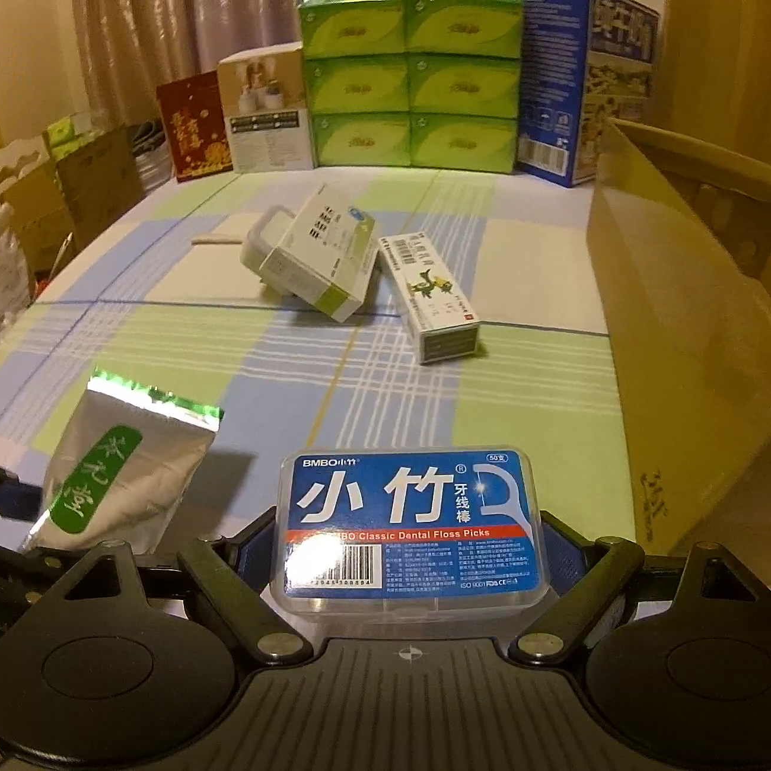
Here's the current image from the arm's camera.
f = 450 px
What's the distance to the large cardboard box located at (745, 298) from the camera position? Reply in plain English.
The distance between the lens and the large cardboard box located at (745, 298) is 11 cm.

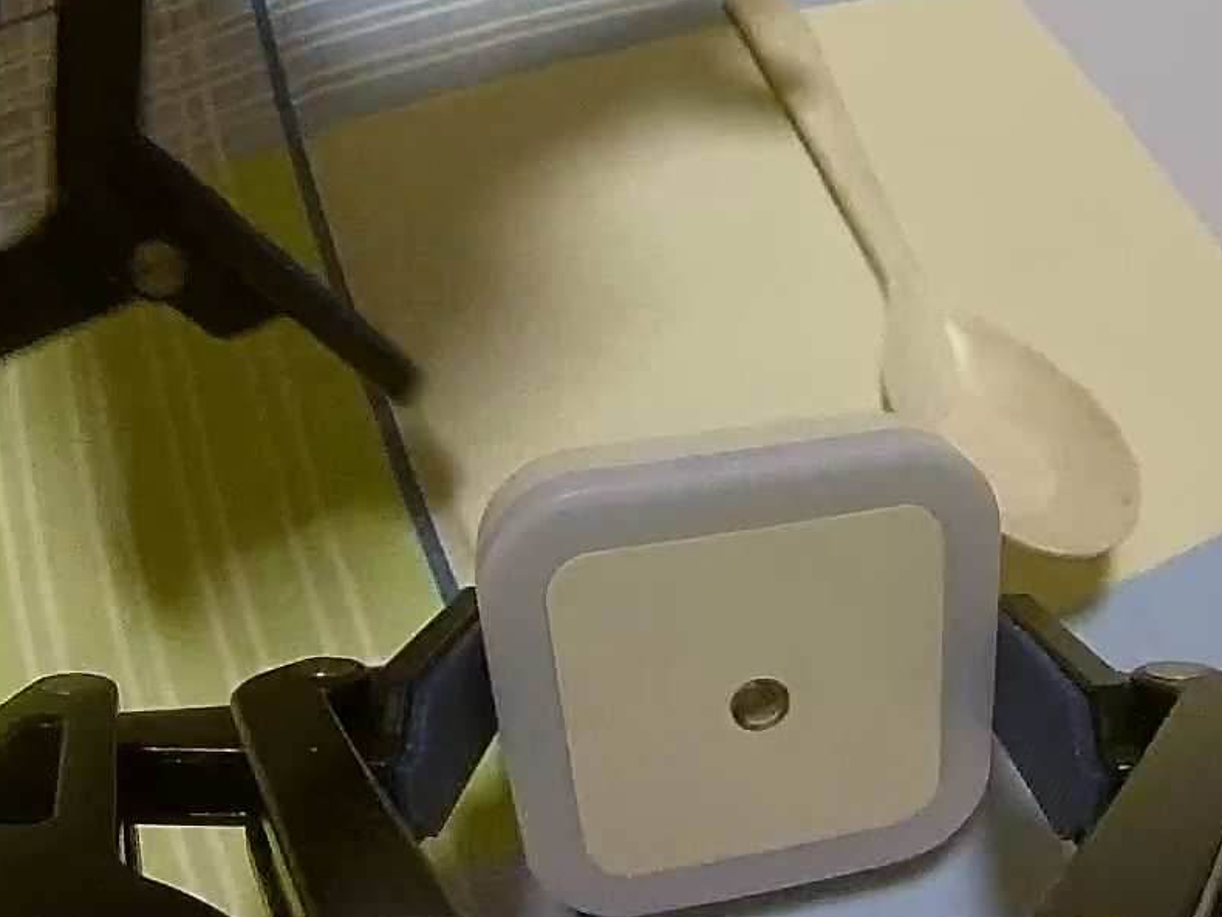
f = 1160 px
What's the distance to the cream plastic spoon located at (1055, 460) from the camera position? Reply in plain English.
The distance between the lens and the cream plastic spoon located at (1055, 460) is 19 cm.

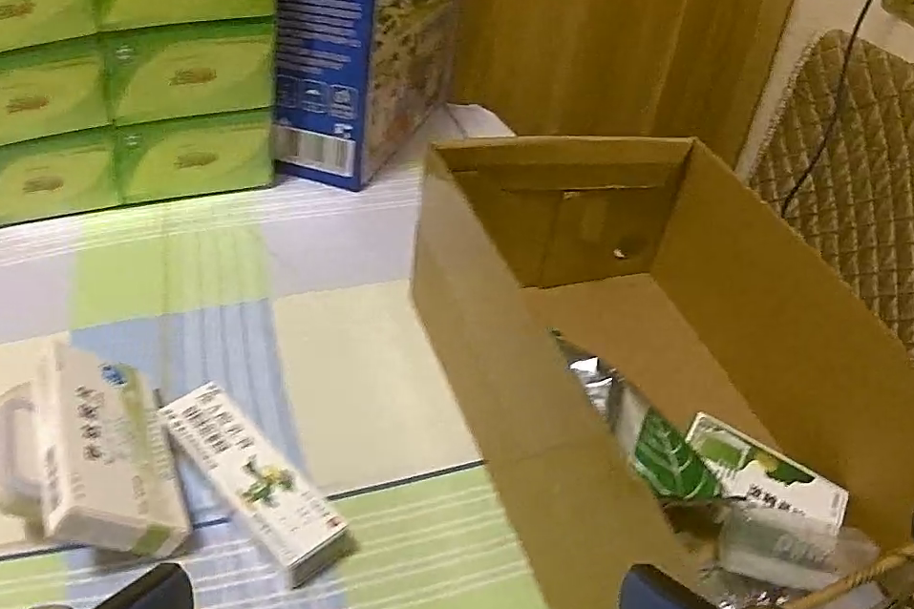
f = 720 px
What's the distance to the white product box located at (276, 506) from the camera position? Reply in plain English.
The distance between the lens and the white product box located at (276, 506) is 35 cm.

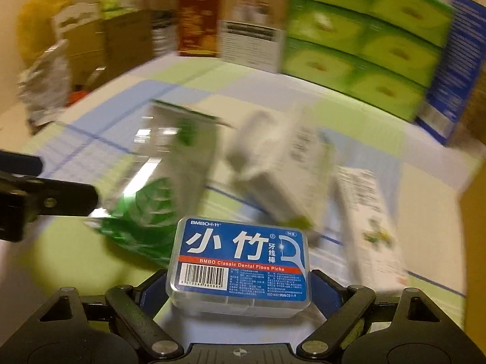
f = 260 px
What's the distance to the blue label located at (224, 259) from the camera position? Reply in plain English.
The distance between the lens and the blue label located at (224, 259) is 13 cm.

